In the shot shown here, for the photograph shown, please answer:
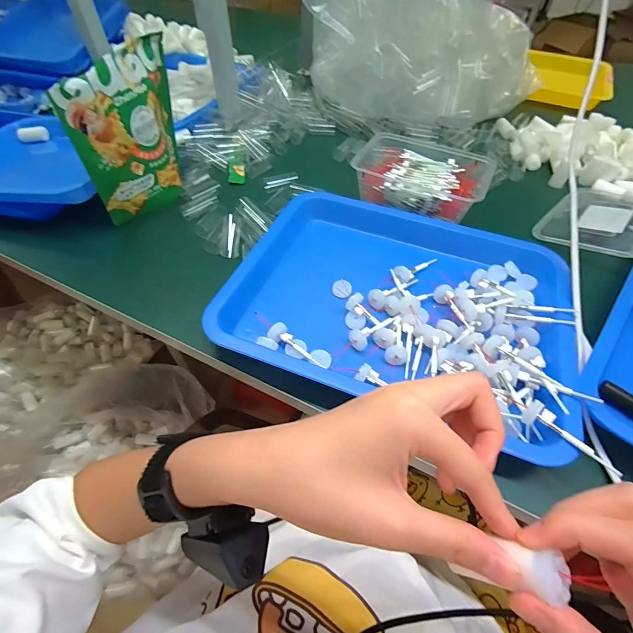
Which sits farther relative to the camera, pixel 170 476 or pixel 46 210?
pixel 46 210

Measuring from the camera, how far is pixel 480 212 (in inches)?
19.27

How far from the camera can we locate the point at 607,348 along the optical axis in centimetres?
30.9

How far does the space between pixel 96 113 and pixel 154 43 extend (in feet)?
0.423

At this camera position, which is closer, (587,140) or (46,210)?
(46,210)

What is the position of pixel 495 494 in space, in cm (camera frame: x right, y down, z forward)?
(8.1, 8.1, 15.6)

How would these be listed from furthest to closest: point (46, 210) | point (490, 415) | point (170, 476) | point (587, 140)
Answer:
point (587, 140) > point (46, 210) > point (170, 476) > point (490, 415)

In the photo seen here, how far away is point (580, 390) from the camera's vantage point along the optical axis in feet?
0.932

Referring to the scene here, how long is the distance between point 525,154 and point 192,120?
56.6 cm

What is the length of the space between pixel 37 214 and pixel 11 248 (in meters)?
0.084

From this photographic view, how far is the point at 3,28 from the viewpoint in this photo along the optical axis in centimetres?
72.2

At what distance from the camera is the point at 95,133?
0.370m

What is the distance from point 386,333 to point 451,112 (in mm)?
457

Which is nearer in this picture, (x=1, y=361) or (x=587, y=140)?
(x=587, y=140)

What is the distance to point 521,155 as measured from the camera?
0.568 metres

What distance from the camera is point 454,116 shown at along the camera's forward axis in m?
0.590

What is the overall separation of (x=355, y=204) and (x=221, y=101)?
35.8 cm

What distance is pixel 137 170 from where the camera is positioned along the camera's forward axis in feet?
1.407

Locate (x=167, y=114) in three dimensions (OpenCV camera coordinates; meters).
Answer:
(-0.205, -0.277, 0.471)

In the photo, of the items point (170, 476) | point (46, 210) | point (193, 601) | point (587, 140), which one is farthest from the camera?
point (587, 140)

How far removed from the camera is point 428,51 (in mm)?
574

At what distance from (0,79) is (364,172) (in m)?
0.830

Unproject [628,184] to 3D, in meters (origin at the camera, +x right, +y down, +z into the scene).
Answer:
(0.463, -0.196, 0.510)
